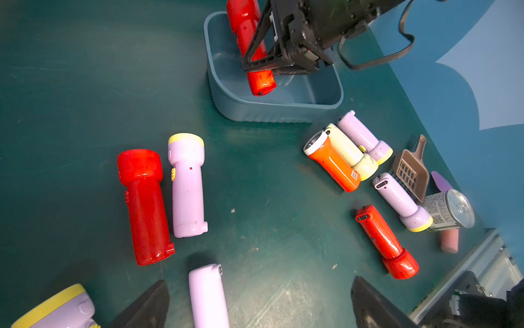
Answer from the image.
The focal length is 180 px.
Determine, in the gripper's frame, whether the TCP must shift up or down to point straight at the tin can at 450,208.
down

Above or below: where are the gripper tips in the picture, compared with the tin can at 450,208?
below

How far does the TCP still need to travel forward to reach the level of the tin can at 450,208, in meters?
around 0.213 m

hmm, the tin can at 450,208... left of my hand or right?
right

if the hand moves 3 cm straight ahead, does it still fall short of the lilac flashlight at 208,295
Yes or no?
yes

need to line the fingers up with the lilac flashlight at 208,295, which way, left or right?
left

